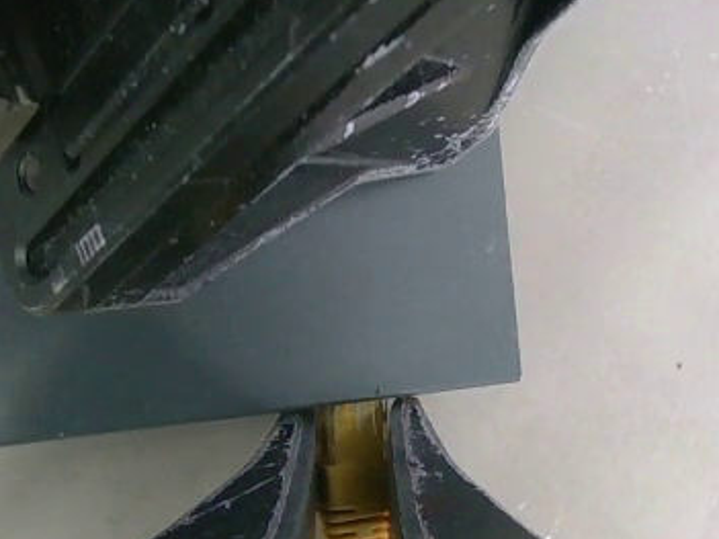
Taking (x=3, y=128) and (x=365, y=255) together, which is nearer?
(x=3, y=128)

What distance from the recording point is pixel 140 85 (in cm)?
6.3

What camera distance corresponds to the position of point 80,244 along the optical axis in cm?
7.8

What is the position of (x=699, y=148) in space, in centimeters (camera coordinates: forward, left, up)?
(20.2, -8.6, 3.1)

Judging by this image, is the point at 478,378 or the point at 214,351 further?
the point at 478,378

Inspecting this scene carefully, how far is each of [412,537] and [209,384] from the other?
53mm

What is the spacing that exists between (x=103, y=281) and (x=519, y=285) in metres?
0.110

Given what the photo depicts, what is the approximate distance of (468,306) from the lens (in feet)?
0.497

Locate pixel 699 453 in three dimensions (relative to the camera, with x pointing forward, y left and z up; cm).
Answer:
(19.2, -8.3, -4.5)

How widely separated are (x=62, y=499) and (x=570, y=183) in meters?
0.125

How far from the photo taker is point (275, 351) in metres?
0.133

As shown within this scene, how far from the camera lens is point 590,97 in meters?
0.190

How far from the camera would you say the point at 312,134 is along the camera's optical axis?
2.72 inches

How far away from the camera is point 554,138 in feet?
0.603

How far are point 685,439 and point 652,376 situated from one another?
1.8cm

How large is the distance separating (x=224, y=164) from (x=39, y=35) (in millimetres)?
19

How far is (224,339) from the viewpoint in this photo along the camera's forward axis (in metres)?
0.129

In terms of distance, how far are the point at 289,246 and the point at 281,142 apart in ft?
0.225

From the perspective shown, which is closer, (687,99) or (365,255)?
(365,255)

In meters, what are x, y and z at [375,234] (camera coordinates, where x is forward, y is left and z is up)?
(0.144, -0.003, 0.006)

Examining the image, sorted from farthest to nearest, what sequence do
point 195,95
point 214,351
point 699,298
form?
point 699,298
point 214,351
point 195,95

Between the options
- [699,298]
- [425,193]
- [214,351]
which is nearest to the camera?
[214,351]

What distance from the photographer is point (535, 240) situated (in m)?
0.179
